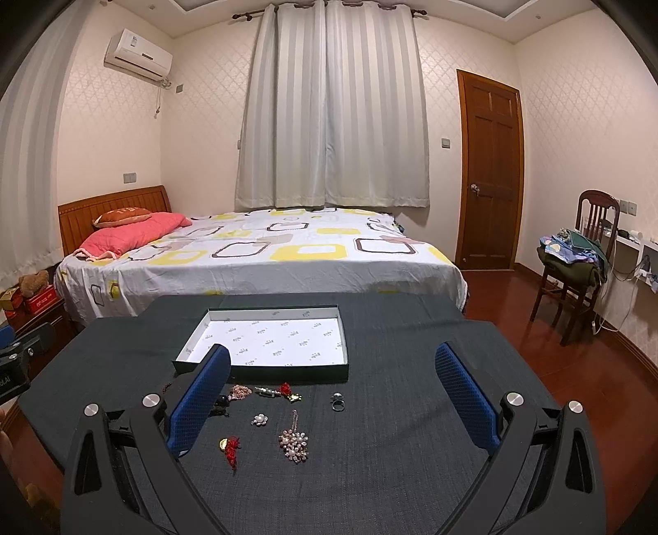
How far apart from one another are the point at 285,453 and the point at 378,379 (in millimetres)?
202

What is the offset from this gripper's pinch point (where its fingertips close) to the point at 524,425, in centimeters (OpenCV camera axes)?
(5.6, 0.8, -8.1)

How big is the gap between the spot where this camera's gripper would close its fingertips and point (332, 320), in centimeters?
45.9

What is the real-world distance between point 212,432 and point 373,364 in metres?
0.303

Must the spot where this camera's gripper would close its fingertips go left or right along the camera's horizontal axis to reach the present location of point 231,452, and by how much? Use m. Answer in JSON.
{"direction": "left", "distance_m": 0.134}

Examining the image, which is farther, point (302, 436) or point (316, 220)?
point (316, 220)

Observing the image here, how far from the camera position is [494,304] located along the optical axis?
1.668 meters

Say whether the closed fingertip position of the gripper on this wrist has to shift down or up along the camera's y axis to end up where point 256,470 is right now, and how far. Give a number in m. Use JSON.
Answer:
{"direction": "down", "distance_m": 0.209}

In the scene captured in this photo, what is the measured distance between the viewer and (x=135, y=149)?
4.960ft

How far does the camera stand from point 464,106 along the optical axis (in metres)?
1.733

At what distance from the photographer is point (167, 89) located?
1.627 m

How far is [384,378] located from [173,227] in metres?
1.752

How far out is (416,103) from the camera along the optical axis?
1.715 m

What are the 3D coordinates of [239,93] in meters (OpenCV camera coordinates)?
(-0.854, -1.670, 1.738)

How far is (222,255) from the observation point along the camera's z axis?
89.9cm

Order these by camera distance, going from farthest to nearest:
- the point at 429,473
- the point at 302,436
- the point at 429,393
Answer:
the point at 429,393, the point at 302,436, the point at 429,473

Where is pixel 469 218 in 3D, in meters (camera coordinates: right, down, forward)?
(1.311, -0.552, 2.125)

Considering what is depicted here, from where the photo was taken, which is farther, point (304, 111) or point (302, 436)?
point (304, 111)

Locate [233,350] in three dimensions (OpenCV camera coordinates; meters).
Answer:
(-0.203, 0.152, 0.473)

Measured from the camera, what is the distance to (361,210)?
2.067 metres

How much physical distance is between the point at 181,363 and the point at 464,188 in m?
2.435

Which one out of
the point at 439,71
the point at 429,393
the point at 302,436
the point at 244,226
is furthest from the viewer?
the point at 439,71

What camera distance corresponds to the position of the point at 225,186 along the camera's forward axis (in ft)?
6.739

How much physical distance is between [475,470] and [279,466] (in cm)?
25.3

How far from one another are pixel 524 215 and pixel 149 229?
3357 mm

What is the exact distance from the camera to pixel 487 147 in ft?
6.129

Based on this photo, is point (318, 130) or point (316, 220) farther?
point (318, 130)
